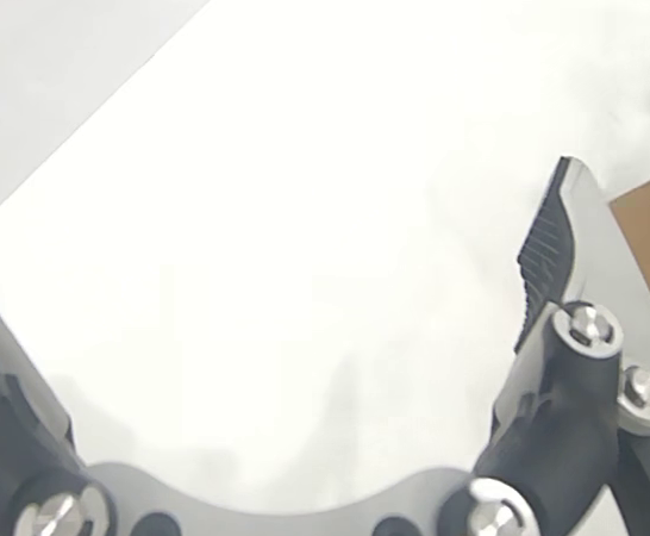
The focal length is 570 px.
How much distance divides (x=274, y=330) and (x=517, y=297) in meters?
0.145

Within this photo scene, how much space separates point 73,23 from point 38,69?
0.136 metres

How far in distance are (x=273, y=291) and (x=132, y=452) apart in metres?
0.098

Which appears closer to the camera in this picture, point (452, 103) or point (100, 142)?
point (100, 142)

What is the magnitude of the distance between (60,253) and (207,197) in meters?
0.081

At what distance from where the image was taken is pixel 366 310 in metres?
0.316

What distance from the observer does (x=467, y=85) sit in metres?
0.399

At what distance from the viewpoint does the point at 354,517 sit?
7.2cm

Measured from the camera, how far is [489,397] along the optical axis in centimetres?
31.9

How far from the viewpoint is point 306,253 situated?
31.7cm

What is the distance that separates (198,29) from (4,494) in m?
0.334

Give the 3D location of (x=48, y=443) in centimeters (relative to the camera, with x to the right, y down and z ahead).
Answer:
(-3.8, 2.4, 8.0)

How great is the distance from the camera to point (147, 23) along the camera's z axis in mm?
1091

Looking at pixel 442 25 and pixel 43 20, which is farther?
pixel 43 20

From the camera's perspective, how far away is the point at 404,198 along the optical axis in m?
0.348

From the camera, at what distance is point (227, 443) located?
0.274m

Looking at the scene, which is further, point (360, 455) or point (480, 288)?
point (480, 288)

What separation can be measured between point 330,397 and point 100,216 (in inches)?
5.78

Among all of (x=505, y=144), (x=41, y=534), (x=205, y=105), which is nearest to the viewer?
(x=41, y=534)

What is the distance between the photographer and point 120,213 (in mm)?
293

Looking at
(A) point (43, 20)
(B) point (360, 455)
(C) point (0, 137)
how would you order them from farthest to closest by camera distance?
(A) point (43, 20) → (C) point (0, 137) → (B) point (360, 455)

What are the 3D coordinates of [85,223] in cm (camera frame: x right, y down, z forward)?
(-12.3, -2.1, 28.6)

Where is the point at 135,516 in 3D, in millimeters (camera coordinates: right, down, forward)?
(-22, 28, 71)
